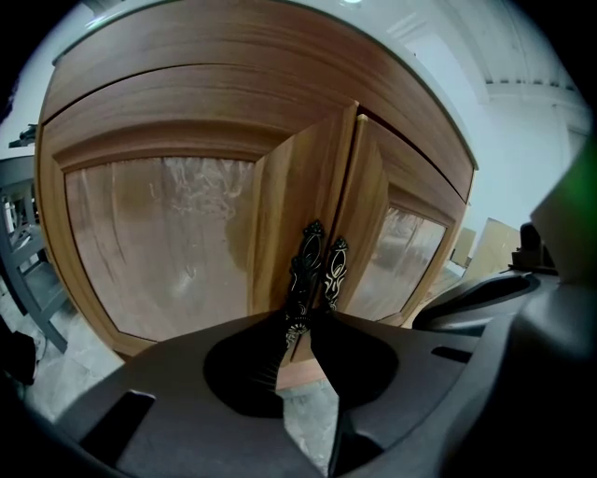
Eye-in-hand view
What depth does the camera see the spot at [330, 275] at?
11.2 cm from the camera.
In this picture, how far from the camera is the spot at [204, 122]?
About 6.8 cm from the camera.
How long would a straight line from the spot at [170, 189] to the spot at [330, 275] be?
I get 14.3 cm.
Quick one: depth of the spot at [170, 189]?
I'd say 8.1 cm.
